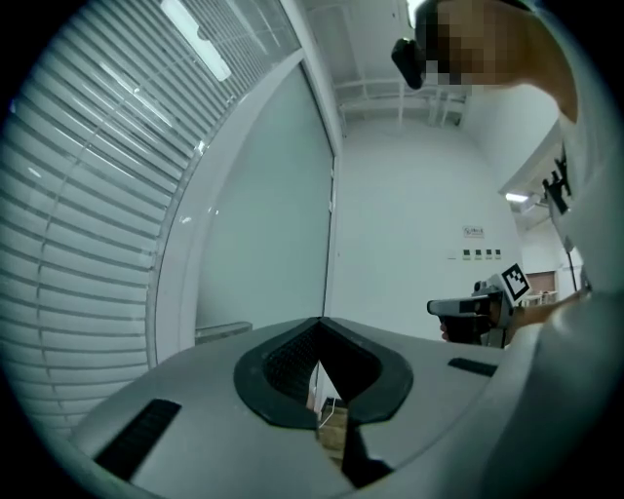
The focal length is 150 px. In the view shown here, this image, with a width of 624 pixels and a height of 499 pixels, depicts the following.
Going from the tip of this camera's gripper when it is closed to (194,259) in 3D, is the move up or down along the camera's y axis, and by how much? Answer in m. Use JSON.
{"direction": "up", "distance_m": 0.034}

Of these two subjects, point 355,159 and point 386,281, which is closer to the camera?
point 386,281

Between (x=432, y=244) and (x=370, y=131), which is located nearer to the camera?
(x=432, y=244)

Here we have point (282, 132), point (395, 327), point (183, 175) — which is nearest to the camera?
point (183, 175)

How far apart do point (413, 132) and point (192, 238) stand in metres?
2.80

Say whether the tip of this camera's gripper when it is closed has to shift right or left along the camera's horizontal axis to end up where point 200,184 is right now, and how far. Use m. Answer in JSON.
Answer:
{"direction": "left", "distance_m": 0.197}

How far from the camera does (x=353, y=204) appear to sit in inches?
58.91

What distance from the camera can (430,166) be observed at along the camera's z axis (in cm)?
135.9

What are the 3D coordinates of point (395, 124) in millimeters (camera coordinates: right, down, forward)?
(1326, -1981, 1772)

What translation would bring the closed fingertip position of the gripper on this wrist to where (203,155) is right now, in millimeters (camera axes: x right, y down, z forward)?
(-200, -215, 89)

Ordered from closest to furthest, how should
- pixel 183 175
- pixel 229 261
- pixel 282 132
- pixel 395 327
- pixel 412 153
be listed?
pixel 183 175
pixel 229 261
pixel 282 132
pixel 395 327
pixel 412 153

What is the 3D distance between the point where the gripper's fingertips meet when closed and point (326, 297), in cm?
106.1

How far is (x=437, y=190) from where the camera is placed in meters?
1.25

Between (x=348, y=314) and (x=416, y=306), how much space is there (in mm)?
580

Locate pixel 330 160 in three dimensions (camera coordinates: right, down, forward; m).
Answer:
(0.174, -0.879, 1.358)

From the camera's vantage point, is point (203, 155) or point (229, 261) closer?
point (203, 155)

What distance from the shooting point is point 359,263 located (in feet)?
4.20

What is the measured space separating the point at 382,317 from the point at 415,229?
2.794ft

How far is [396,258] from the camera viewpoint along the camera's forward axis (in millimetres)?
1195

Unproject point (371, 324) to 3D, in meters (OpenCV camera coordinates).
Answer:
(0.490, 0.639, 1.094)

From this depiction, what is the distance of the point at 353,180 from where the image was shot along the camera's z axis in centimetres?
160.7

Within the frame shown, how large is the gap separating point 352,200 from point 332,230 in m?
0.51

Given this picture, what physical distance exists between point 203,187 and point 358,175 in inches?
68.99

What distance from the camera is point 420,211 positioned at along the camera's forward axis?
1.25 meters

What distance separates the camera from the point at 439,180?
1273 mm

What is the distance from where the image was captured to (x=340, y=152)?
1.63m

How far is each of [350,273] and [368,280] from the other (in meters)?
0.16
